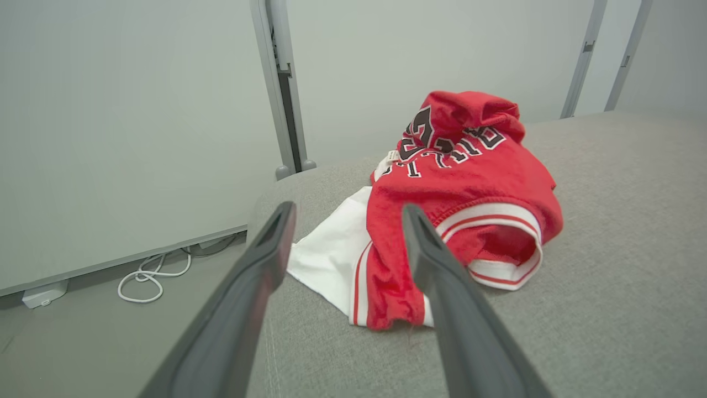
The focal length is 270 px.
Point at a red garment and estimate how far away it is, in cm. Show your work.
Position in the image: (465, 172)
Edge pixels: (368, 201), (559, 231)
Size in pixels = √((559 − 368)² + (231 − 201)²) = 193 px
True size ≈ 15.5 cm
Distance = focal length × true size ÷ size in pixels = 270 × 15.5 ÷ 193 = 21.7 cm
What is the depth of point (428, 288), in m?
0.08
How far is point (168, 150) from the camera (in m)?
0.63
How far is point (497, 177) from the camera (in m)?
0.22
